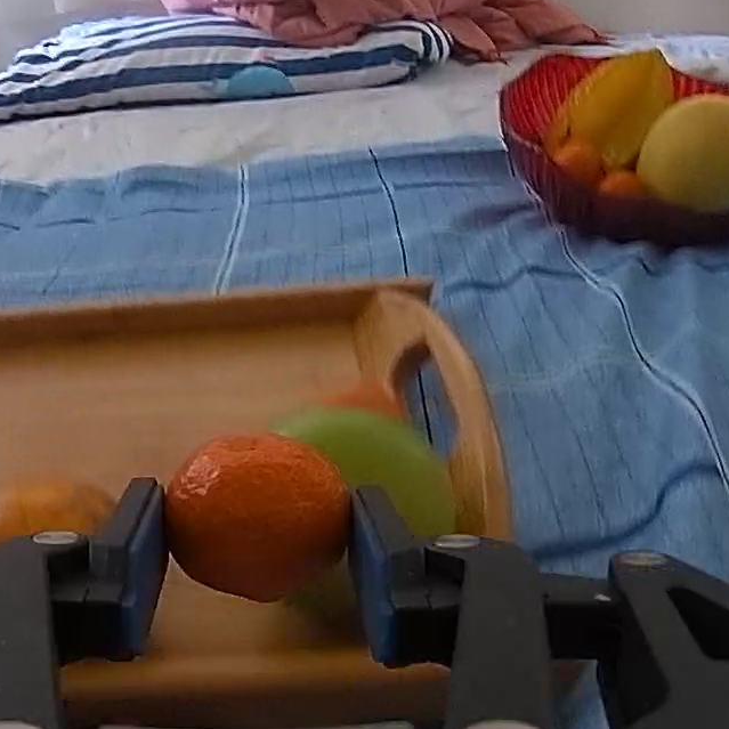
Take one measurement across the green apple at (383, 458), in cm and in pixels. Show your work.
Actual span ≈ 4.5 cm
Opposite edges: (316, 408), (455, 512)
Span in the image = √((455 − 316)² + (512 − 408)²) = 174 px
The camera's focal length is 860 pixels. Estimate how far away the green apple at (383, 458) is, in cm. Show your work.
Depth = focal length × actual span ÷ span in the image = 860 × 4.5 ÷ 174 = 22.2 cm
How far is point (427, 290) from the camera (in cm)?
41.0
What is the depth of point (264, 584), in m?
0.13
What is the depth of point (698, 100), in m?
0.47
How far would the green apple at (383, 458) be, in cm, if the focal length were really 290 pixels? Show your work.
Depth = focal length × actual span ÷ span in the image = 290 × 4.5 ÷ 174 = 7.5 cm
